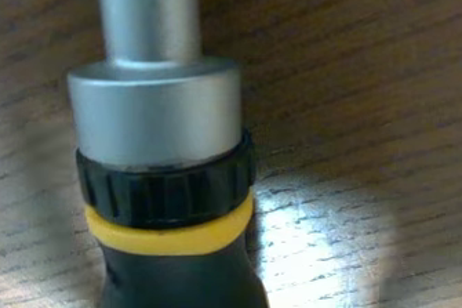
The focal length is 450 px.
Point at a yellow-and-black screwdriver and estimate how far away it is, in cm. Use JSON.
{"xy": [166, 147], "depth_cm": 5.3}
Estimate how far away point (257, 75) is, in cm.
7.0
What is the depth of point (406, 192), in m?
0.081
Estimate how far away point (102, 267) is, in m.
0.089
